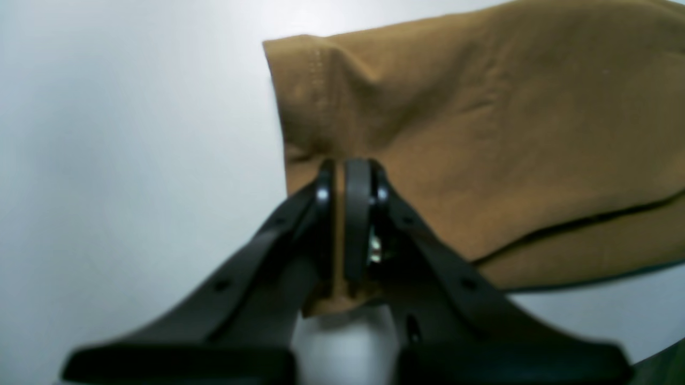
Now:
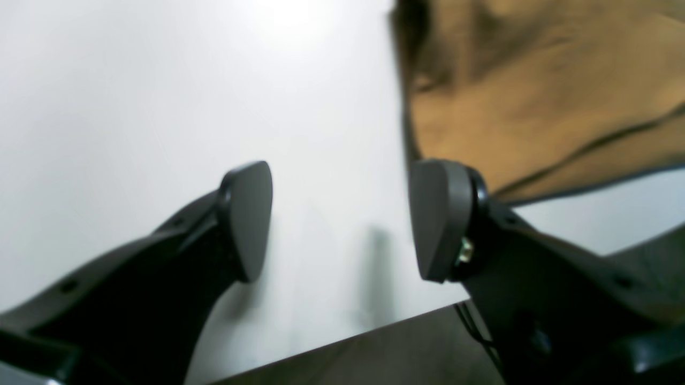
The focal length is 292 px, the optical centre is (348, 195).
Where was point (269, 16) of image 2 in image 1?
[148, 105]
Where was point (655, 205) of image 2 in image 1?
[683, 309]
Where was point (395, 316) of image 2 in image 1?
out of view
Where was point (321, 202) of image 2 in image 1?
hidden
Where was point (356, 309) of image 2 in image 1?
out of view
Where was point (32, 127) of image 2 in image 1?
out of view
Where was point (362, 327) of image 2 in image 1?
out of view
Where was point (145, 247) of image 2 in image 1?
on the gripper
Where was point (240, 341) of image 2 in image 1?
out of view
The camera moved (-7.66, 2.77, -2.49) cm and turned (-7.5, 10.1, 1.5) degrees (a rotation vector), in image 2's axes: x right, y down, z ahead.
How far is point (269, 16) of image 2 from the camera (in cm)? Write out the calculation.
In image 1: (148, 105)
Lens distortion: small
With the camera's turn undone = (148, 105) rotated by (7.5, -10.1, -1.5) degrees = (42, 49)
Shift in x = 42 - 269 = -227 px
Pixels from centre = 42 - 348 = -306 px
Depth = (focal length * move right - pixels from centre * move ahead) / shift = (292 * (-7.66) - (-306) * (-2.49)) / (-227) = (-2236.72 - 761.94) / (-227) = -2998.66 / (-227) = 13.2 cm
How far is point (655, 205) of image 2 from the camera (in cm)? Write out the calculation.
In image 1: (683, 309)
Lens distortion: too large to triangulate
Depth: about 21.1 cm
